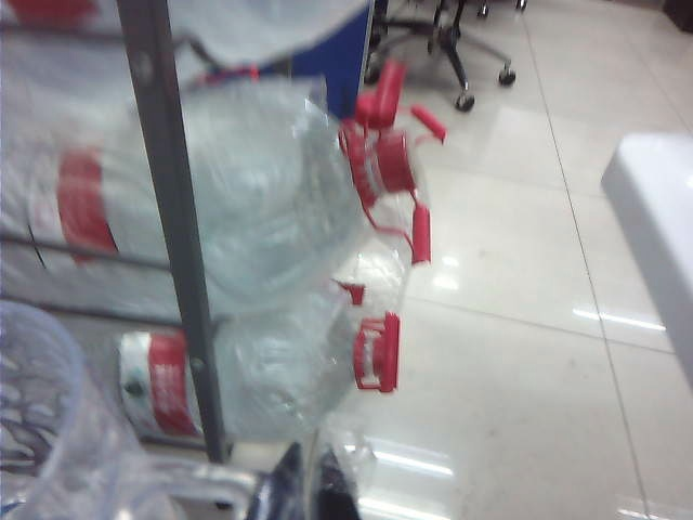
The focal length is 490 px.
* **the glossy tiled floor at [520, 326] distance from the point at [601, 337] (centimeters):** 16.6
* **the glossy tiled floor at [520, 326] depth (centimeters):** 99.5
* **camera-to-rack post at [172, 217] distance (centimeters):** 33.8
